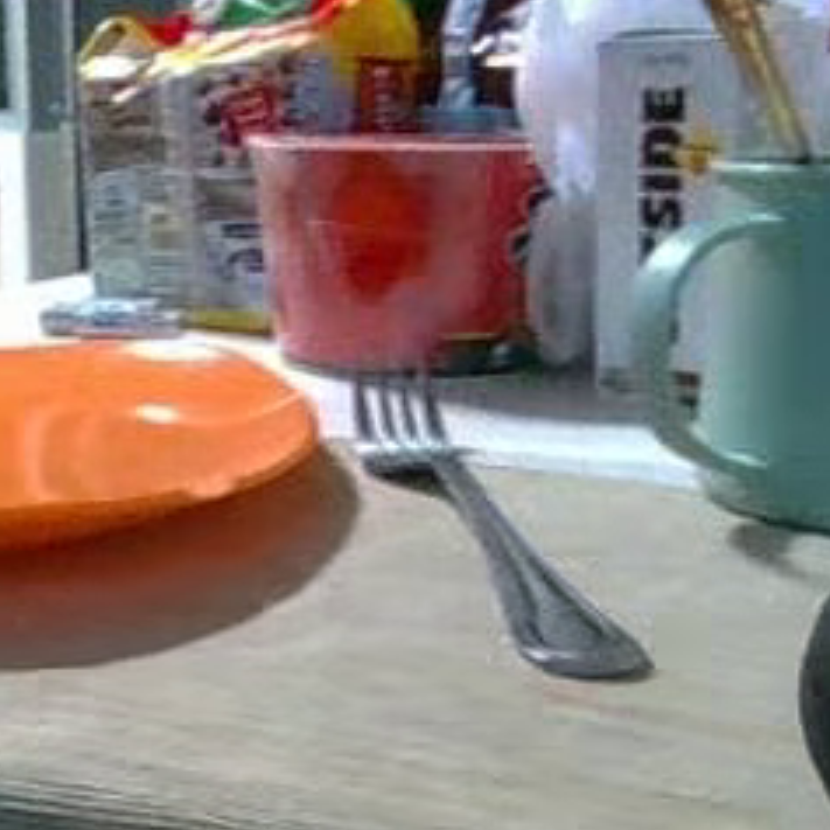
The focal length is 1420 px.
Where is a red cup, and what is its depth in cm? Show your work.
Pixel: (390, 232)
Edge pixels: (266, 251), (525, 256)
Span in pixels = sqrt((525 - 266)^2 + (256 - 251)^2) = 259 px
True span: about 9.5 cm
Distance from the camera = focal length * true span / span in pixels = 1420 * 9.5 / 259 = 52.1 cm
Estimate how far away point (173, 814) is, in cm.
18.3
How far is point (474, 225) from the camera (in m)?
0.478
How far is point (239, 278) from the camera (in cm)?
60.5
